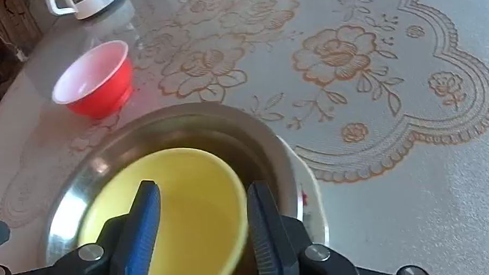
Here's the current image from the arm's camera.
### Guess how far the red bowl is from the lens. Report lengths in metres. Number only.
0.433

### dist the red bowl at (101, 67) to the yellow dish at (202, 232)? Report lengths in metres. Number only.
0.318

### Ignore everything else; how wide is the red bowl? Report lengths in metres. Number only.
0.092

